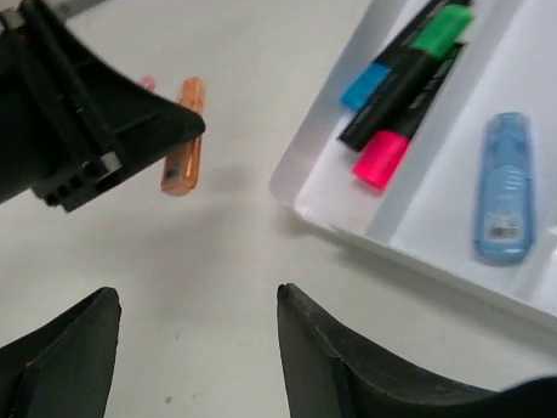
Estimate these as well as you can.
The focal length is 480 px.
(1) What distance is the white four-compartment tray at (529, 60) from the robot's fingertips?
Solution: 10.2 in
